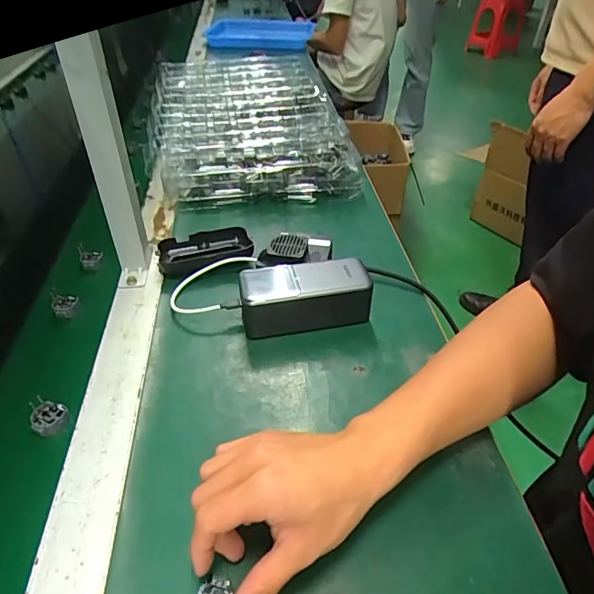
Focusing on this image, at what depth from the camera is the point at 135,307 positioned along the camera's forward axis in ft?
1.615

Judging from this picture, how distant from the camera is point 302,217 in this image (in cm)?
67.5

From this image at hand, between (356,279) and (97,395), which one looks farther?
(356,279)

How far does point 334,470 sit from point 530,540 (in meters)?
0.149

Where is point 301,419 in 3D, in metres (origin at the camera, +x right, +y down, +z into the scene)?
(0.003, 0.106, 0.395)

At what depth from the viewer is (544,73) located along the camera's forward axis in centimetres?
108.2

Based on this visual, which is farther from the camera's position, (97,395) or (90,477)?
(97,395)

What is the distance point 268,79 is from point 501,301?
24.58 inches

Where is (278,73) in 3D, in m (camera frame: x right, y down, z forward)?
(-0.035, -0.413, 0.849)

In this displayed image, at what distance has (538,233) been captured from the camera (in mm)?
1007

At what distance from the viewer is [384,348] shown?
456 mm

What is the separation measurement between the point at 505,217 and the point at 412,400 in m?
1.742

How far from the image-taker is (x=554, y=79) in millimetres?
1016

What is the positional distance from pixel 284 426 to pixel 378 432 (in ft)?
0.340

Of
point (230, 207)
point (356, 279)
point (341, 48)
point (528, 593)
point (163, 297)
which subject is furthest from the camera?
point (341, 48)

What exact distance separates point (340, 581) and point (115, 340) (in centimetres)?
29.6

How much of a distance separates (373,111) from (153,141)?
2.198m

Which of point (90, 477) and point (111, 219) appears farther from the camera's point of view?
point (111, 219)

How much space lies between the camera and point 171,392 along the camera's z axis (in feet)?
1.357

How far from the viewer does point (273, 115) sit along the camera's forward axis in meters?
0.690

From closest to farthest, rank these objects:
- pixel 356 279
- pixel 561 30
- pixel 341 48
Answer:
pixel 356 279 < pixel 561 30 < pixel 341 48

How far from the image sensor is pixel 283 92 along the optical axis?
0.773m

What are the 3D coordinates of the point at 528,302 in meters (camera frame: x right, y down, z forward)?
(0.186, 0.004, 0.369)
